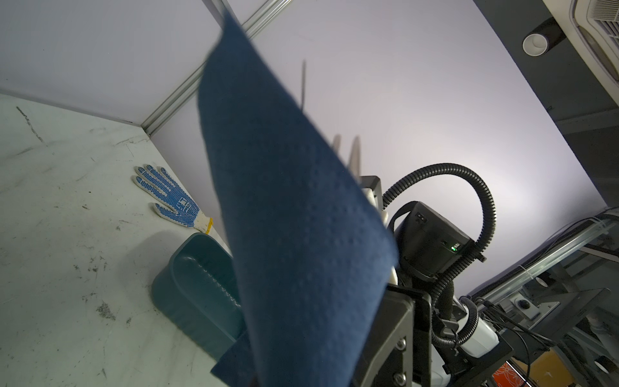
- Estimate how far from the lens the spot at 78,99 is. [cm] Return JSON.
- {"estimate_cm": 48.7}
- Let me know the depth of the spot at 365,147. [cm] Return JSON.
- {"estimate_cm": 67.0}
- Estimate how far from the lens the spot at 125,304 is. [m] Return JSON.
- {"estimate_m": 0.329}
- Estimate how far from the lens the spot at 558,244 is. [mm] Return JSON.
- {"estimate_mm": 632}
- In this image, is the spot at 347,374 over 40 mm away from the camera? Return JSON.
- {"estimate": true}
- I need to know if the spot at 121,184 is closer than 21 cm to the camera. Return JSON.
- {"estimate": false}
